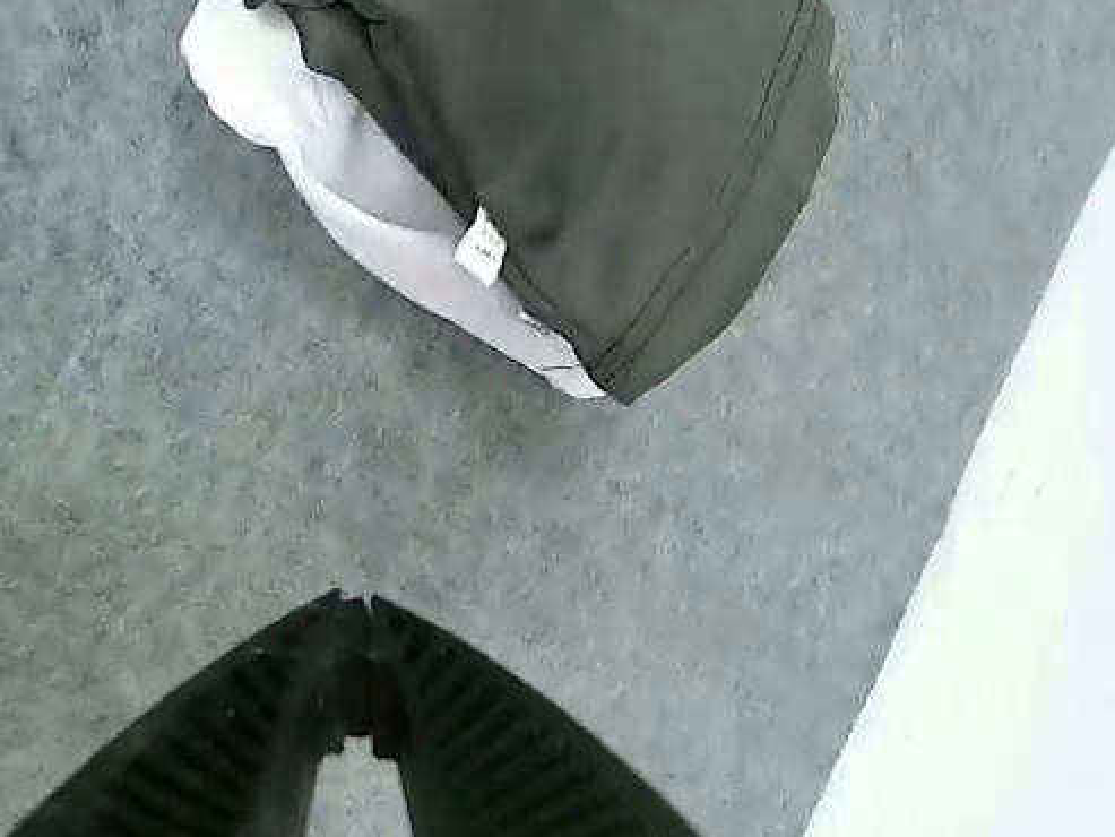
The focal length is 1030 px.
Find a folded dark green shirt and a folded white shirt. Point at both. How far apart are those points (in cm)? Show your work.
Folded dark green shirt: at (589, 116), depth ≈ 24.2 cm
Folded white shirt: at (331, 150), depth ≈ 22.8 cm
Offset across the image ≈ 6.0 cm
Depth offset = 24.2 - 22.8 = 1.4 cm
Distance = √(offset across the image² + depth offset²) = √(6.0² + 1.4²) = 6.2 cm
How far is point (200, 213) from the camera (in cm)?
24.9
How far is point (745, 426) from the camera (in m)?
0.39
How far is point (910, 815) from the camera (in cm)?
47.7
